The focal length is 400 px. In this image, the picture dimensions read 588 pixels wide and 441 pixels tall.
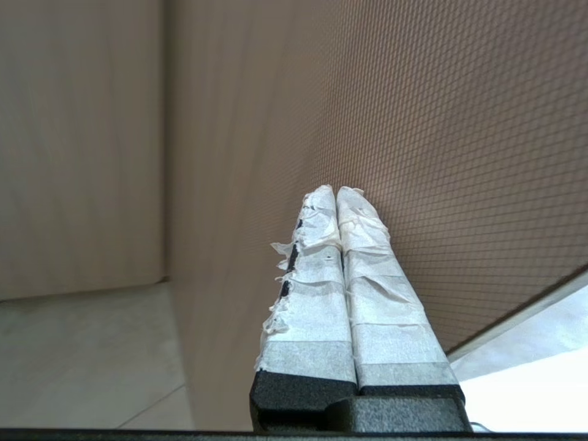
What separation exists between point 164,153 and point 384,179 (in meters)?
0.460

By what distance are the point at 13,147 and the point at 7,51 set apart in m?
0.132

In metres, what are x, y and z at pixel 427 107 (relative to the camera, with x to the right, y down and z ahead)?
(0.045, -0.038, 0.132)

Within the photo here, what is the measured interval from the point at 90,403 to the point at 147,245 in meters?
0.306

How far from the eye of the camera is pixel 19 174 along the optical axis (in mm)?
512

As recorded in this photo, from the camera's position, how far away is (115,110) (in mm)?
472

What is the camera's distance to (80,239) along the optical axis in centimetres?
65.9

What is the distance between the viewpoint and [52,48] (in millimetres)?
395

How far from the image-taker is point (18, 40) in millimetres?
380

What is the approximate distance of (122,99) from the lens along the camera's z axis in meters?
0.462

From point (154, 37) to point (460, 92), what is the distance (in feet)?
1.258

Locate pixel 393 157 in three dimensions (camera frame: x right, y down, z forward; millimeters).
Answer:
(38, -24, 149)

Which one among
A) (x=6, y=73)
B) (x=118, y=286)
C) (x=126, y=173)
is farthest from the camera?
(x=118, y=286)

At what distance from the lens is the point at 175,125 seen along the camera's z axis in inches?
18.56

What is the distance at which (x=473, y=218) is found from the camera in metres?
0.123

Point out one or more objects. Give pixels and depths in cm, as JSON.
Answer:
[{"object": "open door", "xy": [460, 152], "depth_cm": 12.4}]

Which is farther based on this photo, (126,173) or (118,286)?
(118,286)

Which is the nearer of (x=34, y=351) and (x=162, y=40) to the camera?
(x=162, y=40)
